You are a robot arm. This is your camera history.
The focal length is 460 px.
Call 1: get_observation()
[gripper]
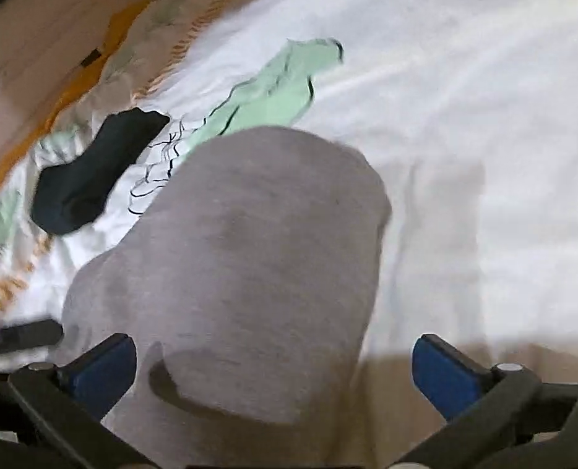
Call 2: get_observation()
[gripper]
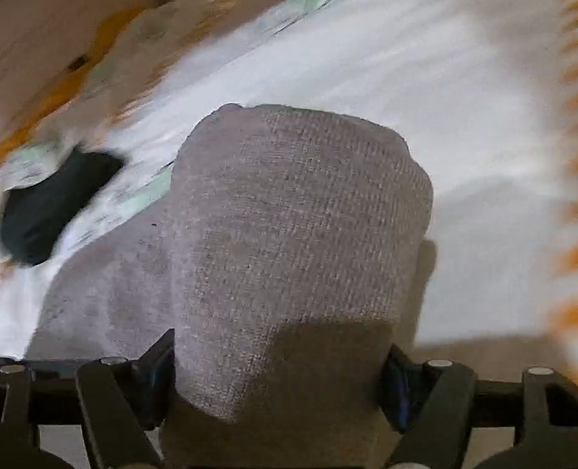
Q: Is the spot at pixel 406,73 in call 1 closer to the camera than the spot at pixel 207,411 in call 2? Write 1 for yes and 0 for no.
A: 0
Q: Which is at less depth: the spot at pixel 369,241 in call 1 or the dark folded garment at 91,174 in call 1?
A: The spot at pixel 369,241 in call 1.
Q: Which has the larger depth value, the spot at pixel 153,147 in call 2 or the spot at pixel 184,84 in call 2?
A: The spot at pixel 184,84 in call 2.
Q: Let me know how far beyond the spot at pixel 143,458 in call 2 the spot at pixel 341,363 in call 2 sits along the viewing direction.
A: Approx. 0.050 m.
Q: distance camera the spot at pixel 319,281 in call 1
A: Approx. 0.161 m.
